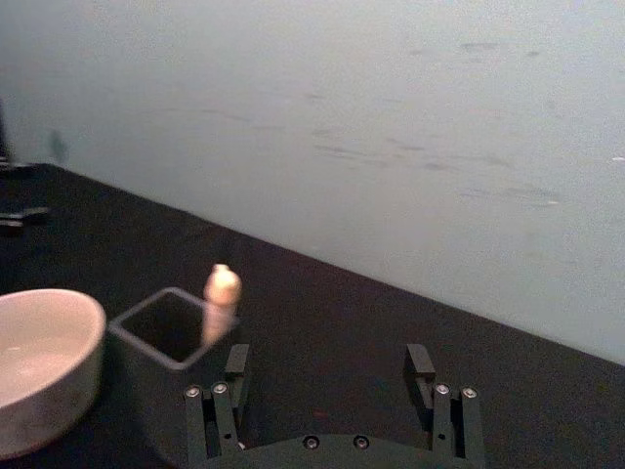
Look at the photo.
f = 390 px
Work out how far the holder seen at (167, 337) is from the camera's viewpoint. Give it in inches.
Approximately 10.9 inches.

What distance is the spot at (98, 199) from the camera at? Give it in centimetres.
Approximately 68.1 centimetres.

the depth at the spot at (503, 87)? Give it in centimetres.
Approximately 35.9 centimetres.

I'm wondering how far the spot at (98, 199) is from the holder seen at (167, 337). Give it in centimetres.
Approximately 50.9 centimetres.

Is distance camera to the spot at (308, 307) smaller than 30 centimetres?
Nope.

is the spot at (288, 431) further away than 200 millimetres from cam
Yep.

